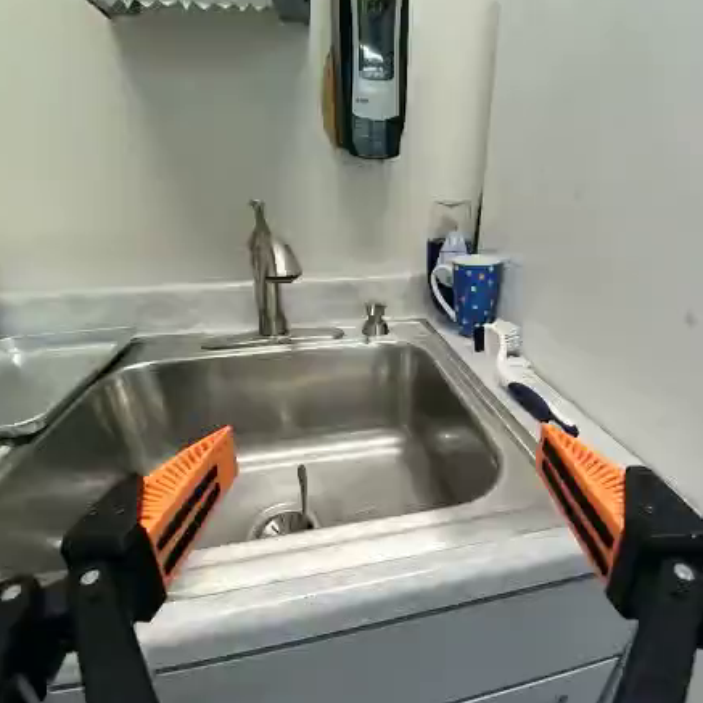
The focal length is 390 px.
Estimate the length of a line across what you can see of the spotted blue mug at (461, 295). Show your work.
Real size ≈ 12.8 cm
Opposite edges: (433, 295), (499, 295)
Size in pixels = 499 - 433 = 66 px
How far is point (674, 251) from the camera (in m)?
0.361
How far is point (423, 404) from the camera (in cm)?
68.0
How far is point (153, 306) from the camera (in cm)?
74.1
